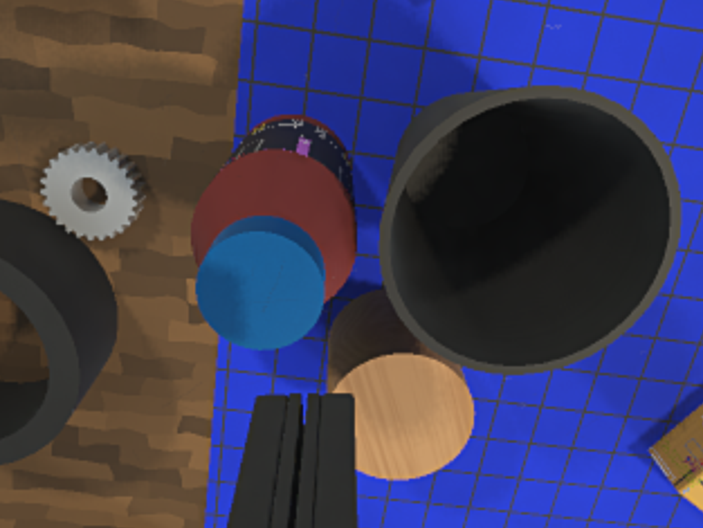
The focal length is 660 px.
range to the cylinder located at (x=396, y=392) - 238 mm.
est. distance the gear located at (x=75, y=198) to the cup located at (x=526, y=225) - 177 mm.
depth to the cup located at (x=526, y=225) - 256 mm.
